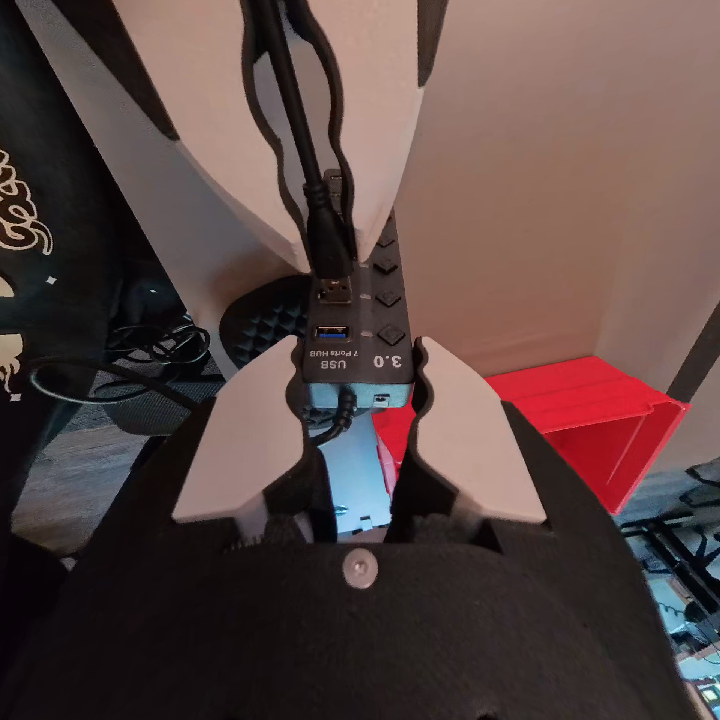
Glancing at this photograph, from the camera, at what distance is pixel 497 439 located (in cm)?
7.9

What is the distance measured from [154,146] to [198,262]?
0.081 meters

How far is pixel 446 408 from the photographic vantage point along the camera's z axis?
89mm

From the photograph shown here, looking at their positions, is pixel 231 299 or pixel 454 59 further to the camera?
pixel 231 299

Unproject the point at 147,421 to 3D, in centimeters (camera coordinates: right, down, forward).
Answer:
(-29.6, 8.5, 42.1)

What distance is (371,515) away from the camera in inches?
21.00

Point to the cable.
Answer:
(311, 175)

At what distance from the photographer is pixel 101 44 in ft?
0.221

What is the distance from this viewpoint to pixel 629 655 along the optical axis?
4.4cm

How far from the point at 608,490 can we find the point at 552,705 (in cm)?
48.6

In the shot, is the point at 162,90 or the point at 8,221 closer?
the point at 162,90

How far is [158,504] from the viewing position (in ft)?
0.206

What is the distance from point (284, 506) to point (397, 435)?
251 millimetres

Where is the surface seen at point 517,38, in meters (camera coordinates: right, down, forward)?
(0.104, -0.212, 0.199)

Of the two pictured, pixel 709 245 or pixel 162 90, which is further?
pixel 709 245

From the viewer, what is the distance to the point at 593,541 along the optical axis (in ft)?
0.189

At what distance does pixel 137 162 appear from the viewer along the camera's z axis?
21.5cm

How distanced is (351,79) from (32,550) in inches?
13.69
